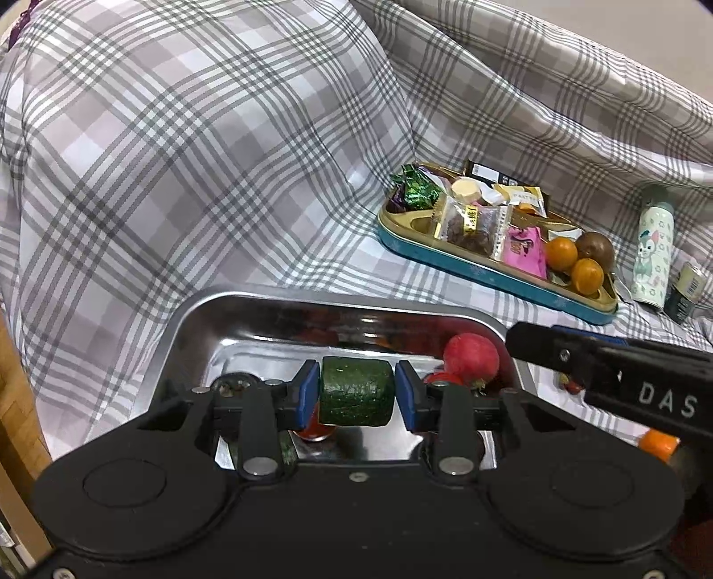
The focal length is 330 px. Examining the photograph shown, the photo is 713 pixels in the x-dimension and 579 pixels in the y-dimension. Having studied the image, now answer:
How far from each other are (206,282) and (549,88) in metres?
0.501

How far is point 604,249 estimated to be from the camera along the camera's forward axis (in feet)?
1.031

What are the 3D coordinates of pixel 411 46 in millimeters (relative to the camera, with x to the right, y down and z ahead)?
(71, -339, 367)

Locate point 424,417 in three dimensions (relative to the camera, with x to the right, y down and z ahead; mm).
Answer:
(20, 40, 97)

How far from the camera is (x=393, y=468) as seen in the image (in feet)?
0.199

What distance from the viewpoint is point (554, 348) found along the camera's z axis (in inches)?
4.62

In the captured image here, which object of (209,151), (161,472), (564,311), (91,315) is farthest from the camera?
(564,311)

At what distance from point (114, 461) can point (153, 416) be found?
0.023 m

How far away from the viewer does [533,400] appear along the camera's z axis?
8.5 centimetres

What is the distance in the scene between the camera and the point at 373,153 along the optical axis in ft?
1.285

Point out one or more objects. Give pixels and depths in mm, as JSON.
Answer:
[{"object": "cucumber chunk", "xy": [357, 388], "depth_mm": 132}, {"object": "plaid sheet", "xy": [223, 156], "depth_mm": 229}]

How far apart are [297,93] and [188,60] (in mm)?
112

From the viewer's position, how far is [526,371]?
0.694 ft

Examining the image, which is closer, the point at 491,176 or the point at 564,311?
the point at 564,311

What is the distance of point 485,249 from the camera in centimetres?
31.0

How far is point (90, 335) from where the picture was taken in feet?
0.576

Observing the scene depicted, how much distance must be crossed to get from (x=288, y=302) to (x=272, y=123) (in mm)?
159
